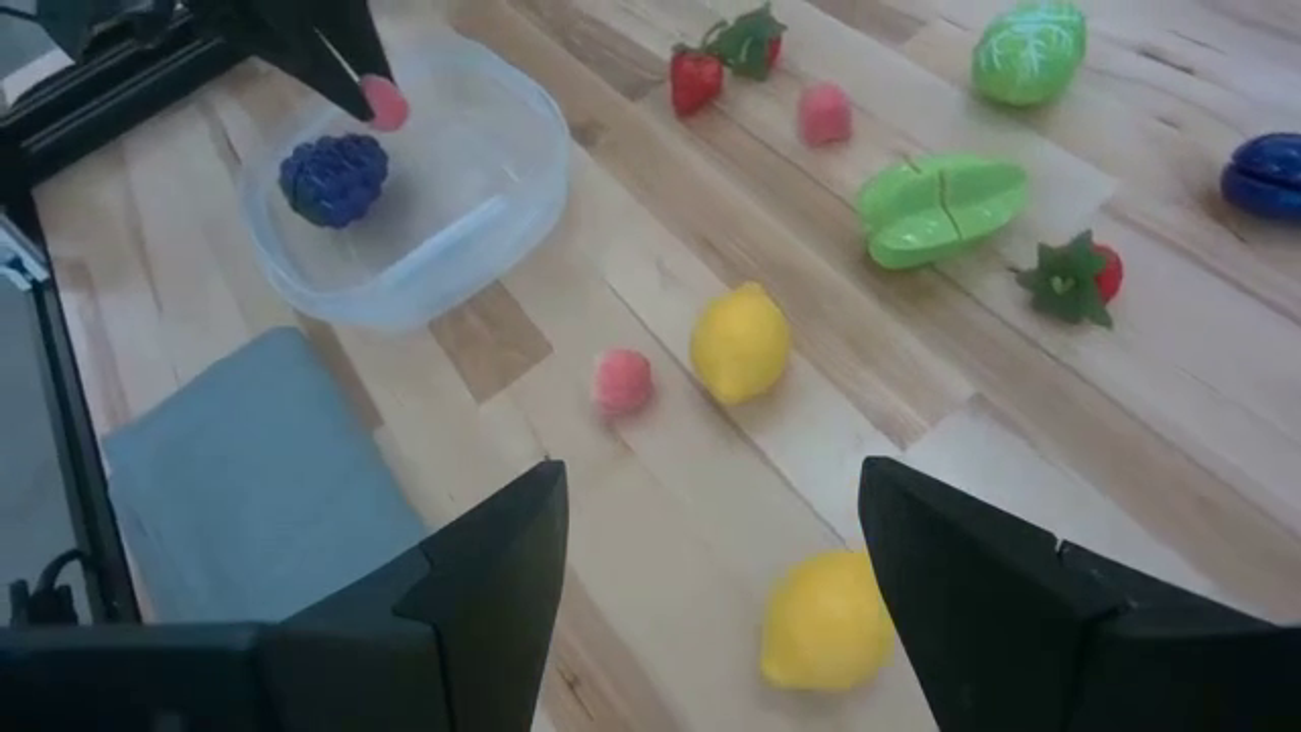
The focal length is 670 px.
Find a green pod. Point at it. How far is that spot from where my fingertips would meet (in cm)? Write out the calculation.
Where the fingertips would meet: pixel (718, 482), depth ~ 10.9 cm
Green pod: pixel (938, 202), depth ~ 28.8 cm
Forward = object depth - fingertip depth = 28.8 - 10.9 = 17.9 cm
Right of the fingertips ~ 11.4 cm
Down from the fingertips ~ -9.2 cm
Distance = sqrt(forward**2 + right**2 + down**2) = sqrt(17.9**2 + 11.4**2 + (-9.2)**2) = 23.1 cm
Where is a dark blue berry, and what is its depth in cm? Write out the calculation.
Pixel: (336, 165)
Opposite edges: (333, 137), (333, 228)
Apparent span = 228 - 137 = 91 px
Physical span ~ 5.3 cm
Distance = focal length * physical span / apparent span = 670 * 5.3 / 91 = 39.0 cm
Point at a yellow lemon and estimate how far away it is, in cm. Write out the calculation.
Pixel: (742, 328)
Opposite edges: (715, 299), (766, 392)
Apparent span = sqrt((766 - 715)**2 + (392 - 299)**2) = 106 px
Physical span ~ 4.5 cm
Distance = focal length * physical span / apparent span = 670 * 4.5 / 106 = 28.4 cm
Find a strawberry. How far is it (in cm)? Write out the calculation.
Pixel: (1072, 283)
Opposite edges: (1060, 318), (1079, 235)
Apparent span = sqrt((1079 - 1060)**2 + (318 - 235)**2) = 85 px
Physical span ~ 3.5 cm
Distance = focal length * physical span / apparent span = 670 * 3.5 / 85 = 27.6 cm
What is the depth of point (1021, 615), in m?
0.066
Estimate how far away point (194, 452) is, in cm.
32.2
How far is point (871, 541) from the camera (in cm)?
10.1
